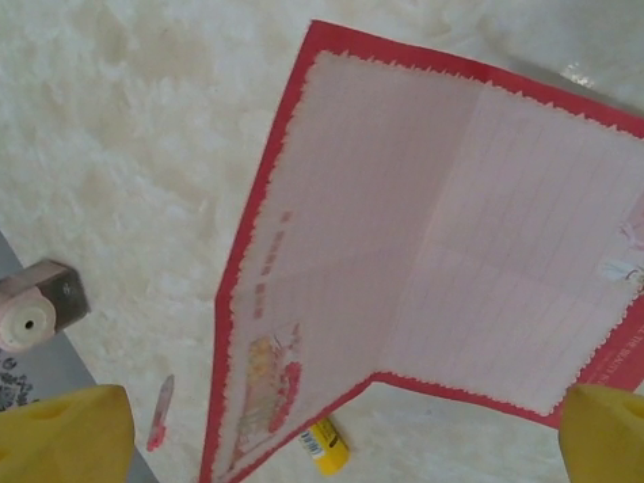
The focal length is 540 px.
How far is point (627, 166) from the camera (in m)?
0.227
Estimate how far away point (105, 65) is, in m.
0.391
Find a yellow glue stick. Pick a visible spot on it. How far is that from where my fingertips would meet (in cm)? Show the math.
Where the fingertips would meet: pixel (346, 410), depth: about 9.3 cm
Yellow glue stick: pixel (326, 447), depth: about 38.7 cm
Ahead = object depth - fingertip depth = 38.7 - 9.3 = 29.4 cm
Right of the fingertips: about -1.3 cm
Down from the fingertips: about 13.8 cm
Distance = sqrt(ahead^2 + right^2 + down^2) = sqrt(29.4^2 + (-1.3)^2 + 13.8^2) = 32.5 cm
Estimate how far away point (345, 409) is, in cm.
38.9
